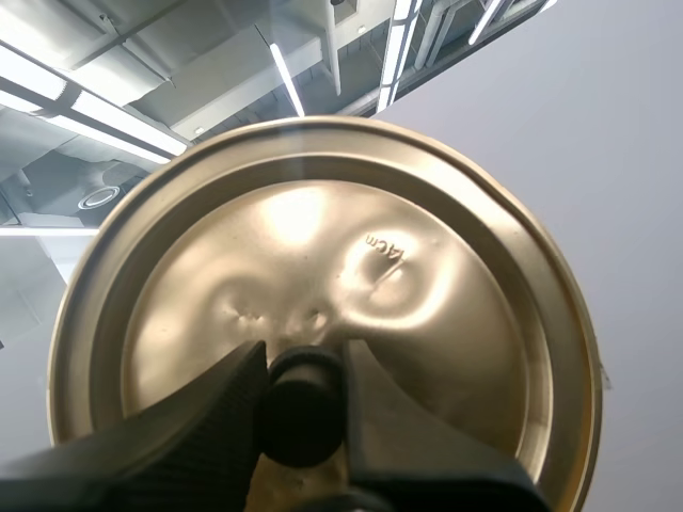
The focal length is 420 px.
Query: Please tell me the depth of point 167,117 as seen from the camera. In meters, please.
Result: approximately 3.23 m
Query: Where along the depth axis is point 89,107, counting from the camera? In meters, please.
Result: approximately 1.79 m
Query: What's the camera depth reading for point 356,24? In meters, please.
Result: approximately 3.26 m
Query: How far back from the lens is point 155,89? In meters, please.
Result: approximately 2.86 m
Query: how far is point 498,76 from point 57,100 in real life
In meters, please.
Result: approximately 1.86 m
Query: How much farther into the scene does point 57,100 lie than point 498,76? In meters, please.
Result: approximately 1.21 m
Query: Say the depth of point 628,250. In meters, please.
Result: approximately 0.38 m
